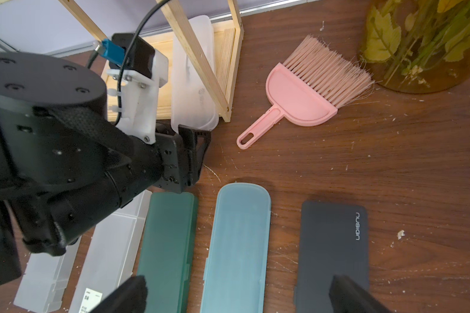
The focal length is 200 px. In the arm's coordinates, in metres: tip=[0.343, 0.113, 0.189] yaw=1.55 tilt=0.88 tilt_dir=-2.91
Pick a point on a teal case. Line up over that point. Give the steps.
Teal case: at (235, 263)
Where the gripper would land: (269, 271)
Offset right in the image: about -0.039 m
Offset up in the image: about 0.008 m
Image right, in the arm's axes = (cos(yaw), sin(yaw)) = (cos(1.55), sin(1.55)) = (0.021, 1.000)
Image up, in the arm's axes = (-sin(yaw), cos(yaw)) = (-1.000, 0.021)
Move = offset right * image right + offset up * image up = -0.039 * (0.021, 1.000) + 0.008 * (-1.000, 0.021) = (-0.009, -0.039) m
New position = tip + move = (0.343, 0.113) + (-0.009, -0.039) = (0.334, 0.074) m
Length of the move = sqrt((-0.009)^2 + (-0.039)^2) = 0.040 m
Lined up before the move (within 0.02 m)? 0.040 >= 0.02, so no
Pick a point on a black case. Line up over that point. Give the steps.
Black case: at (333, 247)
Where the gripper would land: (269, 271)
Offset right in the image: about 0.073 m
Offset up in the image: about 0.026 m
Image right, in the arm's axes = (cos(yaw), sin(yaw)) = (cos(1.55), sin(1.55)) = (0.021, 1.000)
Image up, in the arm's axes = (-sin(yaw), cos(yaw)) = (-1.000, 0.021)
Move = offset right * image right + offset up * image up = 0.073 * (0.021, 1.000) + 0.026 * (-1.000, 0.021) = (-0.024, 0.074) m
New position = tip + move = (0.343, 0.113) + (-0.024, 0.074) = (0.319, 0.187) m
Length of the move = sqrt((-0.024)^2 + 0.074^2) = 0.078 m
Lined up before the move (within 0.02 m)? 0.078 >= 0.02, so no
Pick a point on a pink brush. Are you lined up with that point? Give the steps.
Pink brush: at (311, 85)
Where the gripper would land: (269, 271)
Offset right in the image: about 0.083 m
Offset up in the image: about 0.248 m
Image right, in the arm's axes = (cos(yaw), sin(yaw)) = (cos(1.55), sin(1.55)) = (0.021, 1.000)
Image up, in the arm's axes = (-sin(yaw), cos(yaw)) = (-1.000, 0.021)
Move = offset right * image right + offset up * image up = 0.083 * (0.021, 1.000) + 0.248 * (-1.000, 0.021) = (-0.246, 0.088) m
New position = tip + move = (0.343, 0.113) + (-0.246, 0.088) = (0.097, 0.201) m
Length of the move = sqrt((-0.246)^2 + 0.088^2) = 0.261 m
Lined up (within 0.02 m)? 0.261 >= 0.02, so no
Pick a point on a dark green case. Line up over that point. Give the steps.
Dark green case: at (166, 254)
Where the gripper would land: (269, 271)
Offset right in the image: about -0.135 m
Offset up in the image: about 0.018 m
Image right, in the arm's axes = (cos(yaw), sin(yaw)) = (cos(1.55), sin(1.55)) = (0.021, 1.000)
Image up, in the arm's axes = (-sin(yaw), cos(yaw)) = (-1.000, 0.021)
Move = offset right * image right + offset up * image up = -0.135 * (0.021, 1.000) + 0.018 * (-1.000, 0.021) = (-0.021, -0.135) m
New position = tip + move = (0.343, 0.113) + (-0.021, -0.135) = (0.322, -0.022) m
Length of the move = sqrt((-0.021)^2 + (-0.135)^2) = 0.137 m
Lined up before the move (within 0.02 m)? 0.137 >= 0.02, so no
